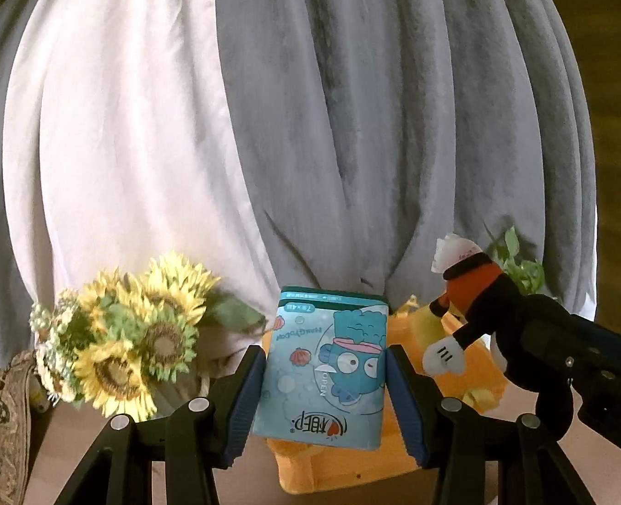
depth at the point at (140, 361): 20.9 cm.
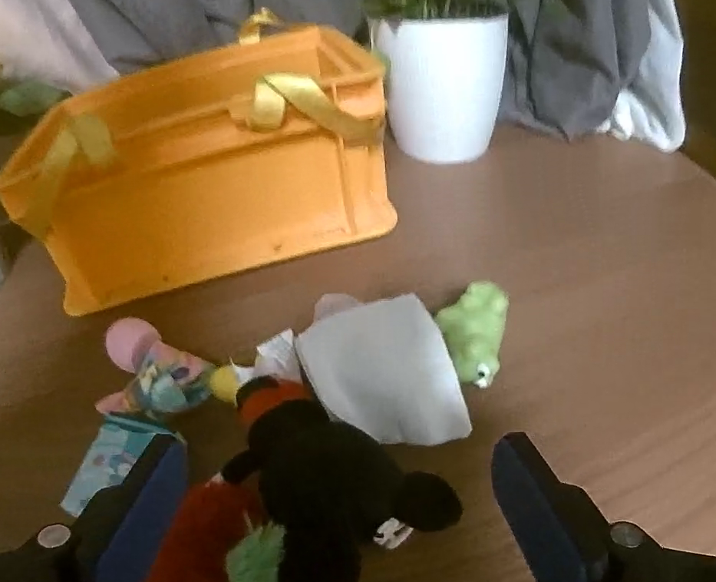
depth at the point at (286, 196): 34.3 cm.
